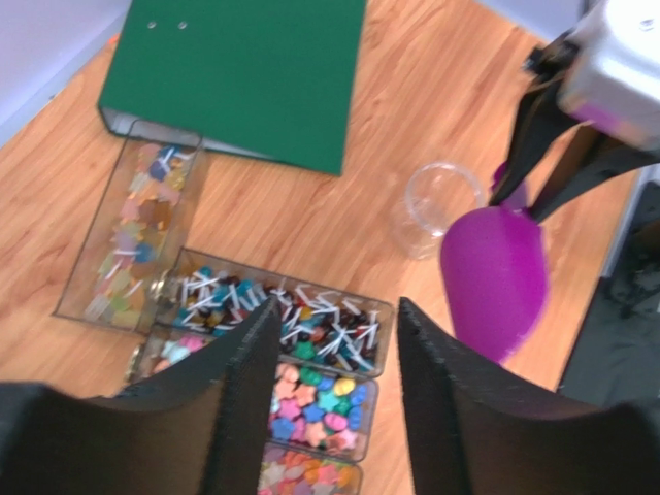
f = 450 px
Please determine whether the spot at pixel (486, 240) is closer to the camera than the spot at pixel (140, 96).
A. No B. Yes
B.
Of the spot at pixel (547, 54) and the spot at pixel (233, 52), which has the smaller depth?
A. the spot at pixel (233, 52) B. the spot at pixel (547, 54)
B.
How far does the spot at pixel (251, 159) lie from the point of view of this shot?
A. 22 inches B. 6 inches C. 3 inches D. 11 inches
A.
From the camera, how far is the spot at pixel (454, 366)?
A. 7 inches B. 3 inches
B.
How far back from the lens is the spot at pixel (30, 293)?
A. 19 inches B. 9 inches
A.
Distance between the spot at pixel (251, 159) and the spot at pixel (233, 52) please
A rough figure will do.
5 inches
